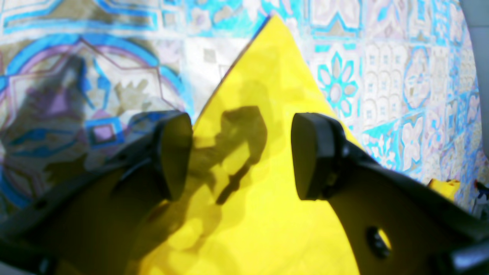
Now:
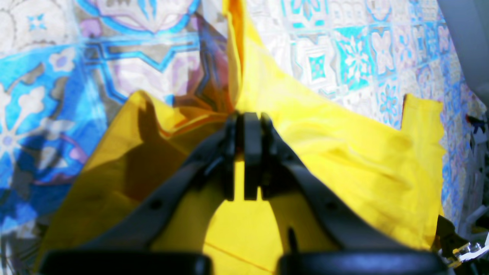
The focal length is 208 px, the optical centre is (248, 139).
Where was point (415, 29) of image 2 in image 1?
[448, 106]
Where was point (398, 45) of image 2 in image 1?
[429, 130]
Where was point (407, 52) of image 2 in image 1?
[436, 136]
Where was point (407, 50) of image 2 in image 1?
[436, 134]
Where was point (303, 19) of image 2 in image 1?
hidden
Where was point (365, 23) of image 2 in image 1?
[398, 115]
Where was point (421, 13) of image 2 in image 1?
[458, 86]
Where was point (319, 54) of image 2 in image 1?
hidden
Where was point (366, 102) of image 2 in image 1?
hidden
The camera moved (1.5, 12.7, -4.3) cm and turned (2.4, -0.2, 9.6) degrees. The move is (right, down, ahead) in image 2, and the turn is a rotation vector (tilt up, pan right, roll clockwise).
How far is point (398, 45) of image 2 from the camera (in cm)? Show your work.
In image 1: (429, 130)
Lens distortion: small
Without the rotation = (429, 130) rotated by (-2.4, 0.2, -9.6) degrees = (426, 109)
Shift in y = 109 - 45 = 64 px
Pixels from centre = 109 - 139 = -30 px
Depth = (focal length · move down - pixels from centre · move ahead) / shift = (208 · 12.7 - (-30) · (-4.3)) / 64 = (2641.6 - 129) / 64 = 2512.6 / 64 = 39.3 cm
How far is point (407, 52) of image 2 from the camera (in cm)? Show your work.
In image 1: (436, 136)
Lens distortion: small
Without the rotation = (436, 136) rotated by (-2.4, 0.2, -9.6) degrees = (434, 113)
Shift in y = 113 - 52 = 61 px
Pixels from centre = 113 - 139 = -26 px
Depth = (focal length · move down - pixels from centre · move ahead) / shift = (208 · 12.7 - (-26) · (-4.3)) / 61 = (2641.6 - 111.8) / 61 = 2529.8 / 61 = 41.5 cm
